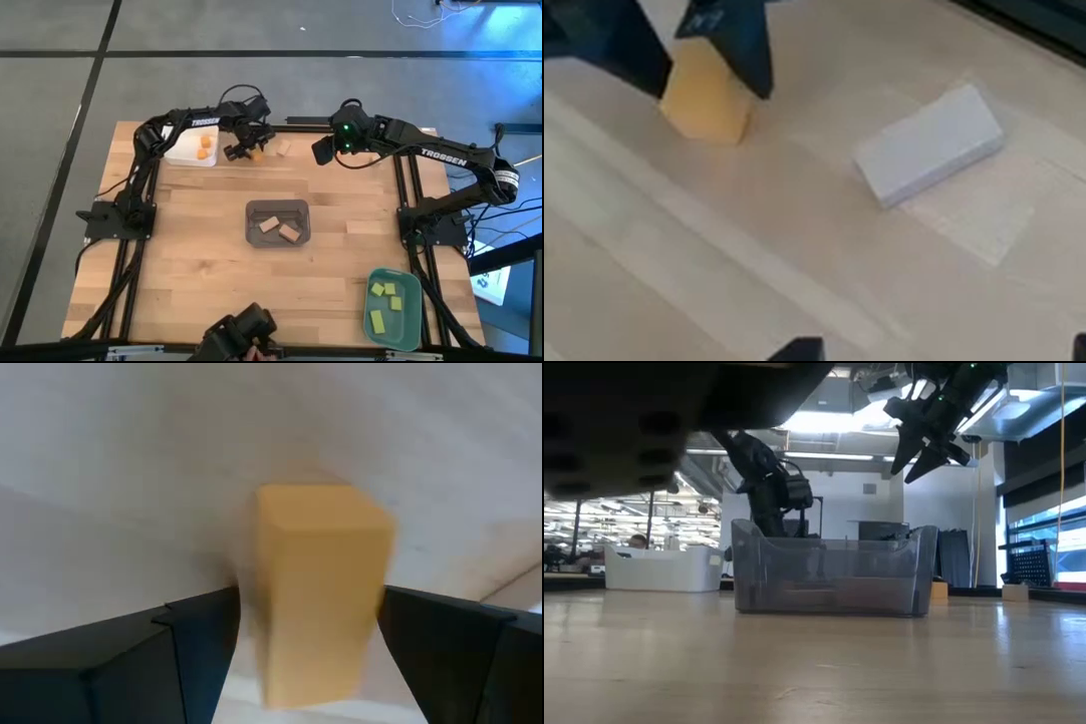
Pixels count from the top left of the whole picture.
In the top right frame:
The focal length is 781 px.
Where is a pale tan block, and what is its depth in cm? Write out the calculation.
Pixel: (930, 146)
Endpoints: (864, 181), (991, 110)
Size in the image = √((991 − 864)² + (181 − 110)²) = 145 px
Real size ≈ 6.3 cm
Distance from the camera = focal length × real size / size in the image = 781 × 6.3 / 145 = 33.9 cm
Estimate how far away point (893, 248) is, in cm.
33.9
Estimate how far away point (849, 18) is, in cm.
38.5
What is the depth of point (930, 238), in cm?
33.8
